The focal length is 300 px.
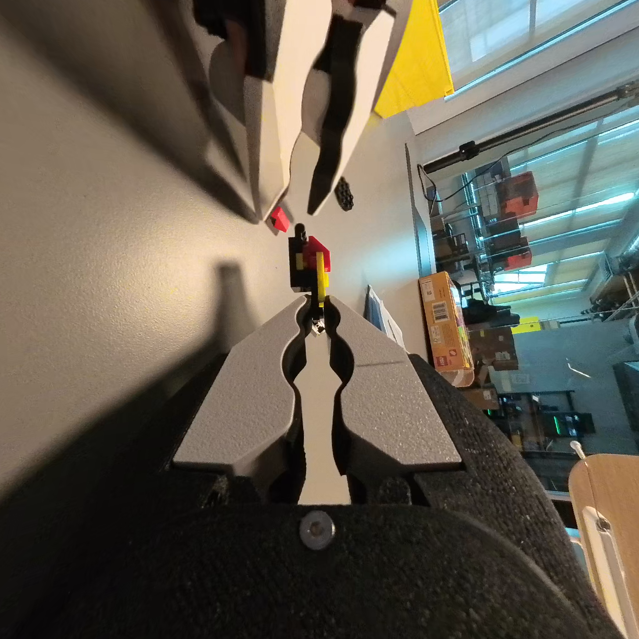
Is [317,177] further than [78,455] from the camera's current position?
Yes

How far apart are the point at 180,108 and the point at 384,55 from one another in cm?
10.7

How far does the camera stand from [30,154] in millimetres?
87

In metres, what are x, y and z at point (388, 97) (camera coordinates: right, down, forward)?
(0.091, -0.290, 0.394)

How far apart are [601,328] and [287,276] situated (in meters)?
6.699

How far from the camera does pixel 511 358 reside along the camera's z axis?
364.5 centimetres

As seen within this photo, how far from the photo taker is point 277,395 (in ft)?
0.264

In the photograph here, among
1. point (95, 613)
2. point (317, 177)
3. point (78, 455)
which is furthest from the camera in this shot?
point (317, 177)

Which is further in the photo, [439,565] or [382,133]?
[382,133]

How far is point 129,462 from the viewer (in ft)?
0.211

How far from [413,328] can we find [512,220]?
468.5cm

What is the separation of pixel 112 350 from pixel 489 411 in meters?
5.205

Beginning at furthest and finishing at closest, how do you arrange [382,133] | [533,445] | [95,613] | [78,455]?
[533,445], [382,133], [78,455], [95,613]

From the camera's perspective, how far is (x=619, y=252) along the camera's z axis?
4772mm

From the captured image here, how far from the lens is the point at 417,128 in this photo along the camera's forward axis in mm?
3179

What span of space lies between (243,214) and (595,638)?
176 millimetres

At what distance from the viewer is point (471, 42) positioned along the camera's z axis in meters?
2.523

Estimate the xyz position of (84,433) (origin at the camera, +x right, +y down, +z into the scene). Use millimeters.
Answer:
(-68, 33, 86)

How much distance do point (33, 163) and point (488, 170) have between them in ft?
13.211

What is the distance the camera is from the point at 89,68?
0.106 m

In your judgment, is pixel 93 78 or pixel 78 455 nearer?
pixel 78 455

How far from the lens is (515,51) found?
260.3cm

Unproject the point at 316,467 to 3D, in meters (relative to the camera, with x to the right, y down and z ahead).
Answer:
(-0.002, 0.089, 0.176)
